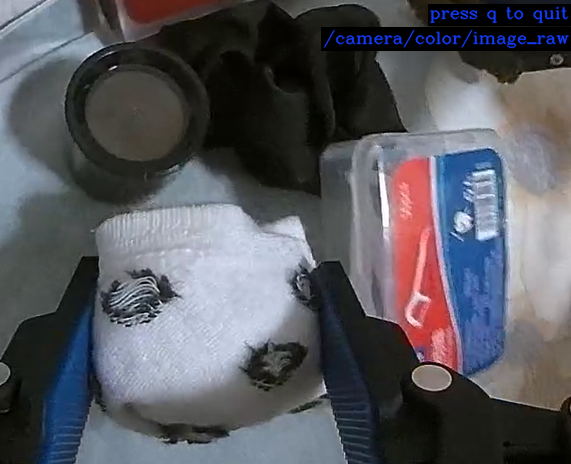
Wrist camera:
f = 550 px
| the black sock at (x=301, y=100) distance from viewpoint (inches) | 5.7 |
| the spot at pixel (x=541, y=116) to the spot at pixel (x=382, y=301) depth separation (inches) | 3.5 |
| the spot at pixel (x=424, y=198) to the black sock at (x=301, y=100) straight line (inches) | 1.7 |
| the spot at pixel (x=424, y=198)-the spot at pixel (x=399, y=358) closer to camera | spot at pixel (x=399, y=358) |
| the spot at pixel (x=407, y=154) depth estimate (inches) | 5.1 |
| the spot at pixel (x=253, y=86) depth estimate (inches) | 5.6 |
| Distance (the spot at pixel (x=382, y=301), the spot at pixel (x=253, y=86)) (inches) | 2.6 |
